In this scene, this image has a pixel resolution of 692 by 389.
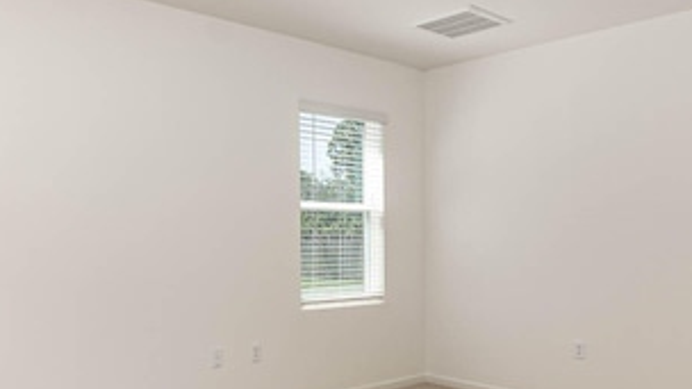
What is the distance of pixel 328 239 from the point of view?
507cm

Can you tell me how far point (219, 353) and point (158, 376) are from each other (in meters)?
0.44

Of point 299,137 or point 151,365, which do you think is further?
point 299,137

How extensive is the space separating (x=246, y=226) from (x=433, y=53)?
6.14 ft

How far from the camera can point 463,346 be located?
535 cm

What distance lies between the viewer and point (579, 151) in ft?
15.6

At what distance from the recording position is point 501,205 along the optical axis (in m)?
5.17

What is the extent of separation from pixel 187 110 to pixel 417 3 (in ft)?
4.69

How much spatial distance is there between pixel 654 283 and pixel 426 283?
177cm

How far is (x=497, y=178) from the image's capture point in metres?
5.21

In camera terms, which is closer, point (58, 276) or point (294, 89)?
point (58, 276)

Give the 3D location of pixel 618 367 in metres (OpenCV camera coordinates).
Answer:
(1.70, 1.09, 4.49)

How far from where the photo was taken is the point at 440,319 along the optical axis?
552 centimetres

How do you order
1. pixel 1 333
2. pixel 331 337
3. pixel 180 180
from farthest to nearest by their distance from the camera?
1. pixel 331 337
2. pixel 180 180
3. pixel 1 333

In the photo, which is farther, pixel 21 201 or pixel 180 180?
pixel 180 180

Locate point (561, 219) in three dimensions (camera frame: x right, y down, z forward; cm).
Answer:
(142, 18, 483)

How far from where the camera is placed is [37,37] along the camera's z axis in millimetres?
3579

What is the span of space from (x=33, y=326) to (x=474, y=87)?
3472 millimetres

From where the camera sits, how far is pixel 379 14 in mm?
4343

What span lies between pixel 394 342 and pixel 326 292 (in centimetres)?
77

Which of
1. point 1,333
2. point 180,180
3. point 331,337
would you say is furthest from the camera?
point 331,337

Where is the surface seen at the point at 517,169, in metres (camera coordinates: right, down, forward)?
(1.18, -0.16, 5.09)

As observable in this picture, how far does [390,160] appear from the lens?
5.47 metres
